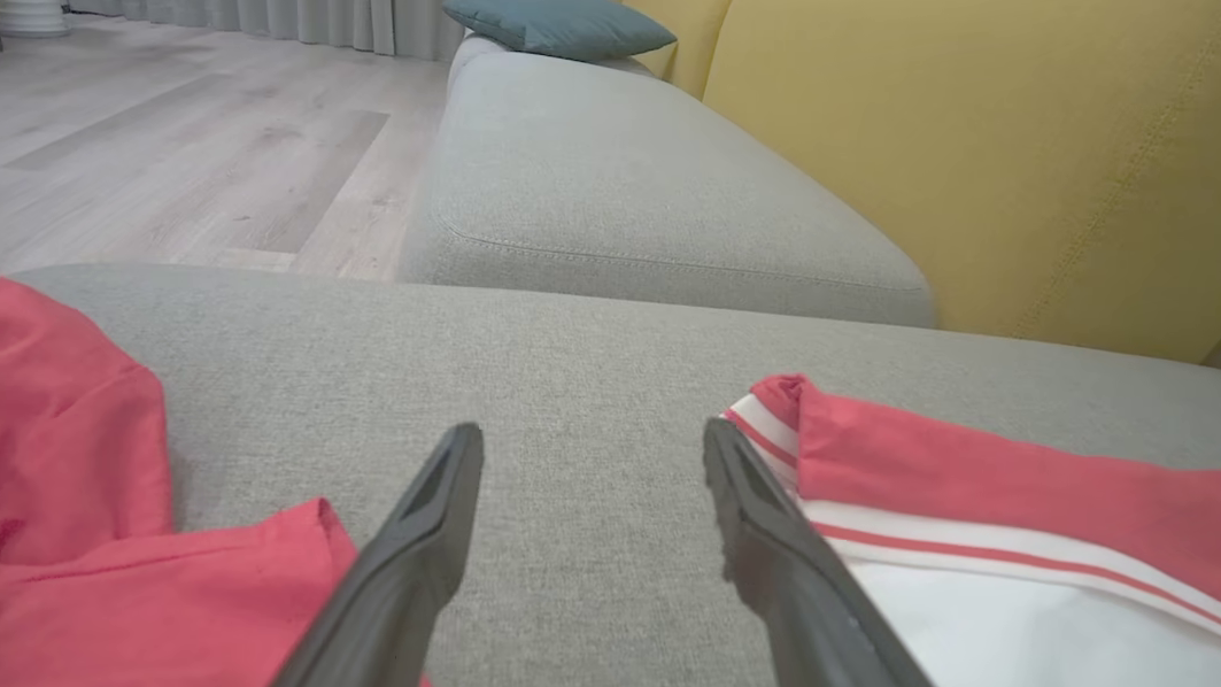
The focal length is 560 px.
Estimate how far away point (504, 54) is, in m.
1.25
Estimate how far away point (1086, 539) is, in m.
0.18
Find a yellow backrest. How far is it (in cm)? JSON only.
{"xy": [1003, 124], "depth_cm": 57.4}
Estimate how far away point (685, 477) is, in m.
0.21
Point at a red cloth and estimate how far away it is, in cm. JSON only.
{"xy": [4, 502], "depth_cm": 14.2}
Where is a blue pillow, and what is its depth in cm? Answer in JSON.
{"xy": [556, 22], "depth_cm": 135.5}
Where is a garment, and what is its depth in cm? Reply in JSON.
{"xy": [1003, 502], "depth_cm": 18.2}
